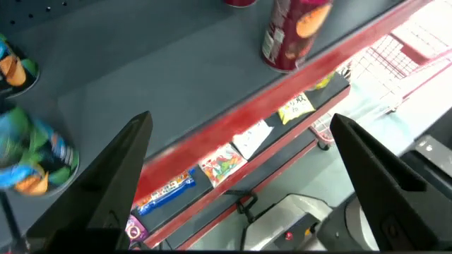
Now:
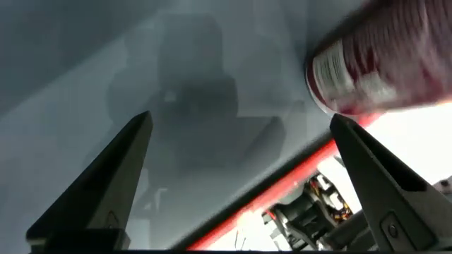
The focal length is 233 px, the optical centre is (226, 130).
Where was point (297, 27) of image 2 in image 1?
[259, 38]
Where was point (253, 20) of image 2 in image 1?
[238, 35]
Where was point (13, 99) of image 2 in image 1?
[119, 64]
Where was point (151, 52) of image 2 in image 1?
[189, 46]
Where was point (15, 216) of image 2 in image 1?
[112, 112]
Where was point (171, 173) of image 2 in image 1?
[197, 94]
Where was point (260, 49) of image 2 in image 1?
[241, 46]
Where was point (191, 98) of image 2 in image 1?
[208, 64]
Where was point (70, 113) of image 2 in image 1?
[147, 69]
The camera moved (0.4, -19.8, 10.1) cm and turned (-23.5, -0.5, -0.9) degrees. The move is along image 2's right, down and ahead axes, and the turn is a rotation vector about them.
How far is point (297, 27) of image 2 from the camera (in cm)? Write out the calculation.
In image 1: (259, 38)
Lens distortion: small
Without the rotation = (259, 38) rotated by (23.5, 0.5, 0.9) degrees = (275, -103)
Disparity in y = -103 - 27 = -130 px
Pixels from centre = -103 - 130 = -233 px
Depth = (focal length · move down - pixels from centre · move ahead) / disparity = (233 · (-19.8) - (-233) · 10.1) / (-130) = (-4613.4 - (-2353.3)) / (-130) = -2260.1 / (-130) = 17.4 cm
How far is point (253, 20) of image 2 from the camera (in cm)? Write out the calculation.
In image 1: (238, 35)
Lens distortion: small
Without the rotation = (238, 35) rotated by (23.5, 0.5, 0.9) degrees = (247, -108)
Disparity in y = -108 - 20 = -128 px
Pixels from centre = -108 - 130 = -238 px
Depth = (focal length · move down - pixels from centre · move ahead) / disparity = (233 · (-19.8) - (-238) · 10.1) / (-128) = (-4613.4 - (-2403.8)) / (-128) = -2209.6 / (-128) = 17.3 cm
